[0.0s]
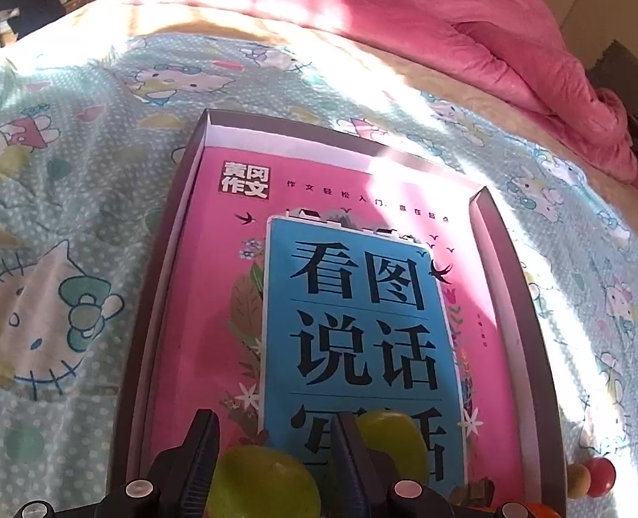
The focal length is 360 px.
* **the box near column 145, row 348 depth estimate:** 5.3 inches
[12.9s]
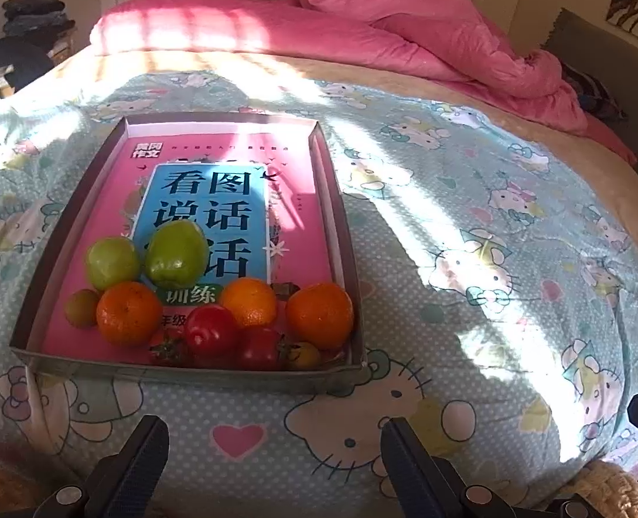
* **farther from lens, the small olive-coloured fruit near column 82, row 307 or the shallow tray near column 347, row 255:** the shallow tray
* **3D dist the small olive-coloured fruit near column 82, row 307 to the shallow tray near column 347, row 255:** 7.4 inches
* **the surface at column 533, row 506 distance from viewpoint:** 8.3 inches
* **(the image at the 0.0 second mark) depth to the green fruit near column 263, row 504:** 3.5 inches
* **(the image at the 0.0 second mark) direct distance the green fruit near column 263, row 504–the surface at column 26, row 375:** 4.7 inches
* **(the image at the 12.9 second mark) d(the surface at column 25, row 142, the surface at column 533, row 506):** 27.2 inches
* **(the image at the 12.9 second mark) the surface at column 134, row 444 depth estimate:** 3.1 inches
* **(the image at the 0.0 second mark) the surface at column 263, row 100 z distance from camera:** 12.4 inches
